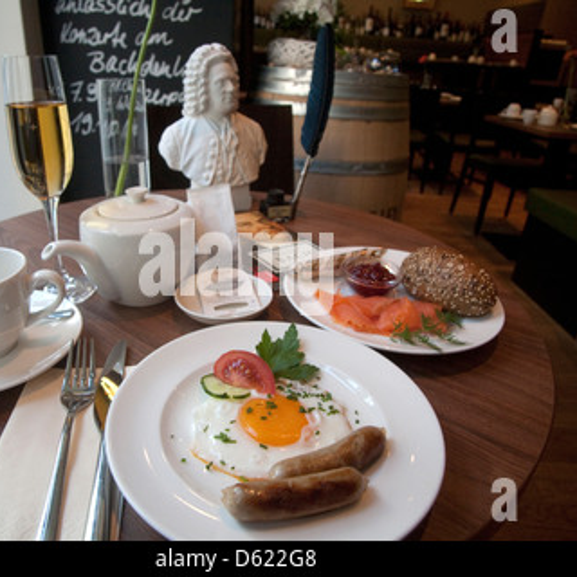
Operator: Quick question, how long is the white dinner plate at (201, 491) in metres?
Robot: It's about 0.234 m long.
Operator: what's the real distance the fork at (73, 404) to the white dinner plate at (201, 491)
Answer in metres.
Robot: Approximately 0.130 m.
